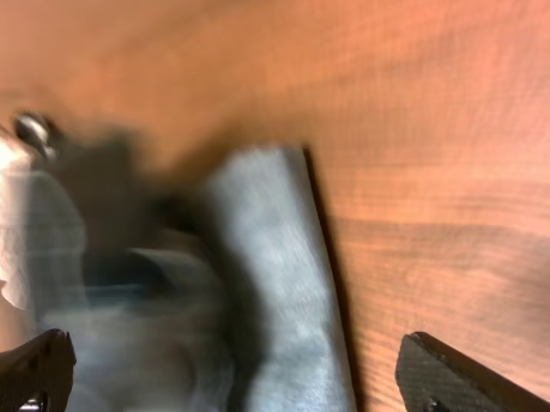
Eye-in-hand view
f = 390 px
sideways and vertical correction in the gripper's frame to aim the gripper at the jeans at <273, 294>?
Shift 2.4 cm to the right and 8.1 cm down.

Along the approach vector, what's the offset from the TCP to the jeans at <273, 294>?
Looks like 13.2 cm.

